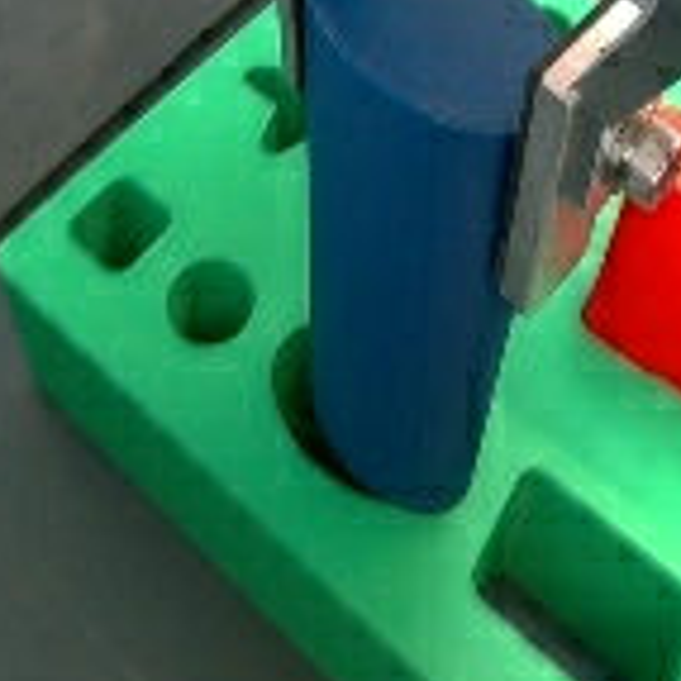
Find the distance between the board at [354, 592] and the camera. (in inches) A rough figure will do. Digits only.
7
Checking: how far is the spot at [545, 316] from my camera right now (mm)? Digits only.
230
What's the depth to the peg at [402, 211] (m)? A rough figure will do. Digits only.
0.13
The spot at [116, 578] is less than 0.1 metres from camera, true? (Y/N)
N
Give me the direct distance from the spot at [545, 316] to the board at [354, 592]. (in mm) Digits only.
91
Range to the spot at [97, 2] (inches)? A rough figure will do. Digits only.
13
